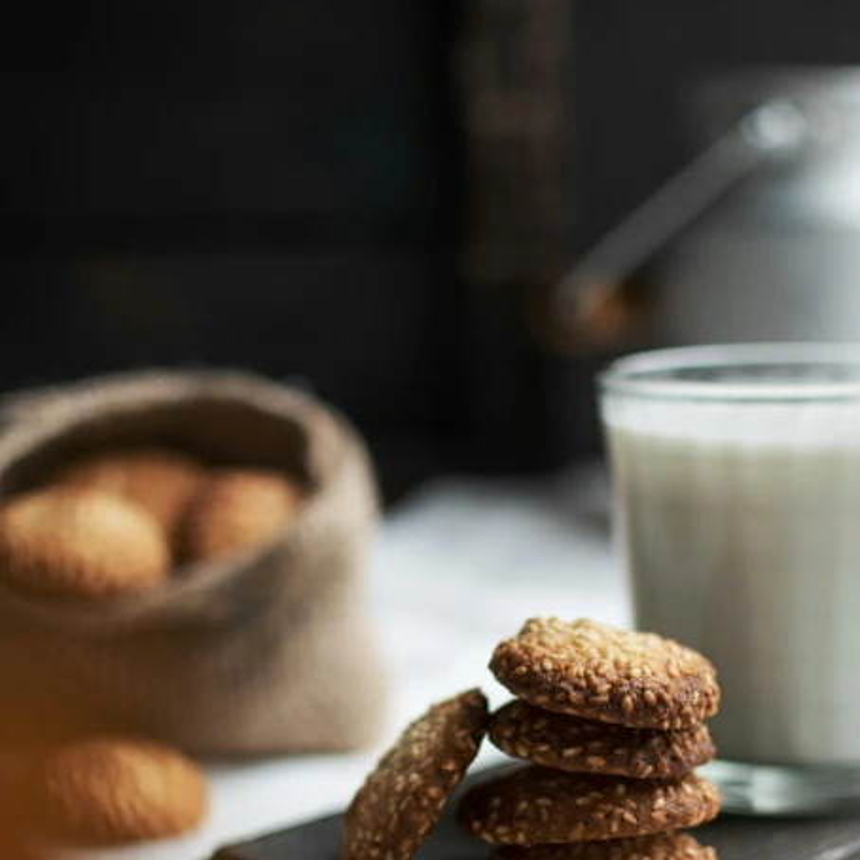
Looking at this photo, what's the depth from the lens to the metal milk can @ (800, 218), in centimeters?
115.1 centimeters.
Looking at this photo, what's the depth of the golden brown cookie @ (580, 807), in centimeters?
56.3 centimeters.
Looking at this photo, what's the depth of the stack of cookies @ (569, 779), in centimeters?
57.2 centimeters.
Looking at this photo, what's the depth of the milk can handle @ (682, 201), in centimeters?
121.8 centimeters.
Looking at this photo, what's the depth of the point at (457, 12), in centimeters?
142.1 centimeters.
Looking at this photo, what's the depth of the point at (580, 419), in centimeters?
157.5 centimeters.
